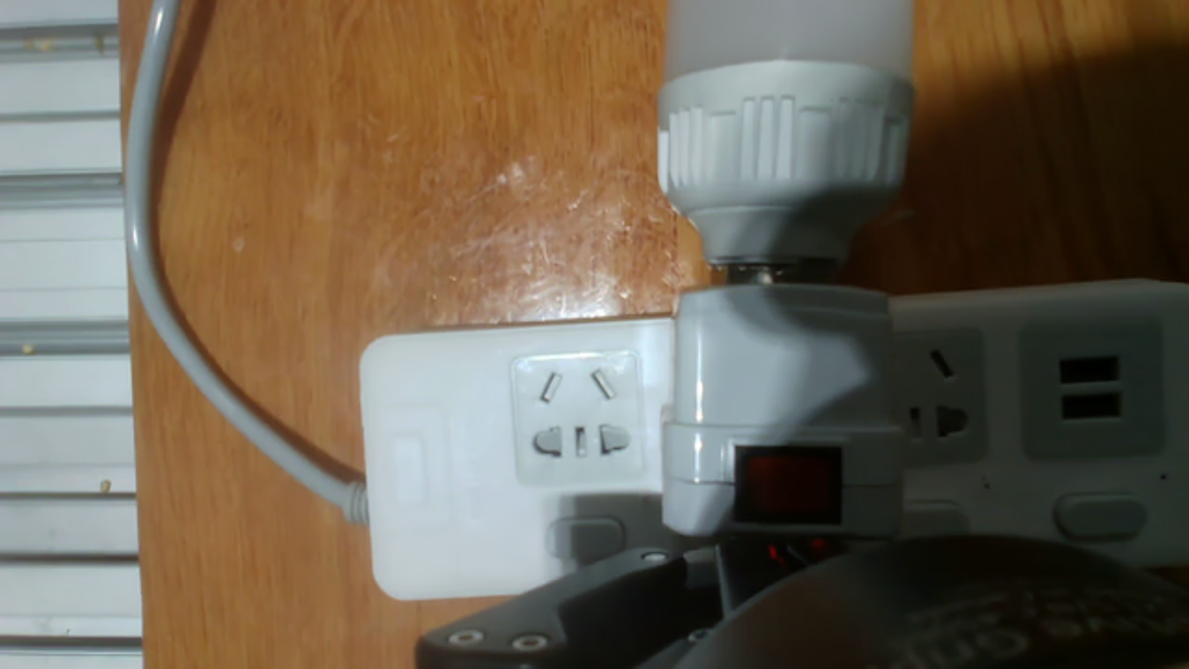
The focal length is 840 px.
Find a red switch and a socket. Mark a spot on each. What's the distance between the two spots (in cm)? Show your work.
Red switch: pixel (781, 485), depth: about 14.9 cm
Socket: pixel (580, 413), depth: about 21.8 cm
Offset across the image: about 3.8 cm
Depth offset = 21.8 - 14.9 = 6.9 cm
Total distance = sqrt(offset across the image^2 + depth offset^2) = sqrt(3.8^2 + 6.9^2) = 7.9 cm
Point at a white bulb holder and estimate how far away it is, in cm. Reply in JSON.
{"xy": [781, 428], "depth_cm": 15.0}
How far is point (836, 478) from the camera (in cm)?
14.8
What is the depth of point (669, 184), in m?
0.166
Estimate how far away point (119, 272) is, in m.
0.259
